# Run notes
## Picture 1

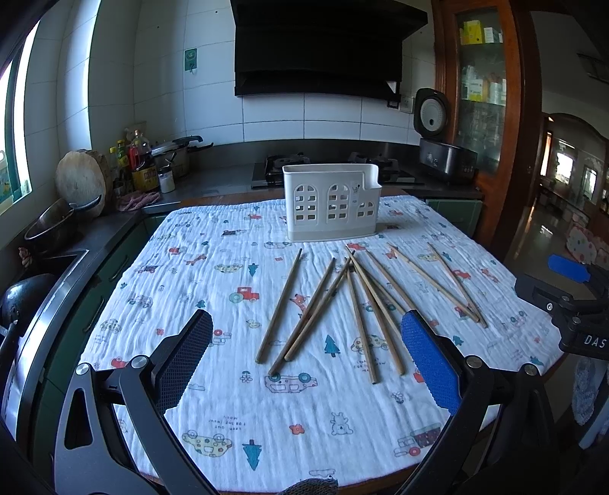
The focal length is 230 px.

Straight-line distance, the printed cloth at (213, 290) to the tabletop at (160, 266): 14.2cm.
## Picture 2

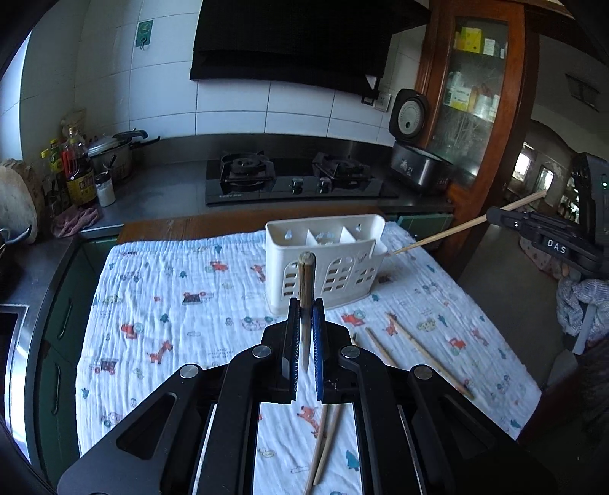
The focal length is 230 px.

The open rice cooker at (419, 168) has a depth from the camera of 95.4cm.
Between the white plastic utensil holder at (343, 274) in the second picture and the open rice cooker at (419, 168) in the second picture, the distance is 86.2cm.
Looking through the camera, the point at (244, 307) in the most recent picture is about 36.8cm away.
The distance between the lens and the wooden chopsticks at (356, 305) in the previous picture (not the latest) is 31.2cm.
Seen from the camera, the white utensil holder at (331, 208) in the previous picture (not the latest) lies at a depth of 44.3cm.
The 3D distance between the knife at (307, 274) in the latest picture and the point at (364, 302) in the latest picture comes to 34.0cm.
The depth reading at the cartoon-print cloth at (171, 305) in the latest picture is 34.1cm.
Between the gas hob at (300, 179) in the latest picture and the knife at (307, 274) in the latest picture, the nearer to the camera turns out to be the knife.
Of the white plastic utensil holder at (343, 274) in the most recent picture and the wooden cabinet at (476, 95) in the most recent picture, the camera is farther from the wooden cabinet.
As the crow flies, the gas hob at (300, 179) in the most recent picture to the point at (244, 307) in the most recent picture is 56.2cm.
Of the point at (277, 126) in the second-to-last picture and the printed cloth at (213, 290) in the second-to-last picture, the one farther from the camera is the point at (277, 126) in the second-to-last picture.
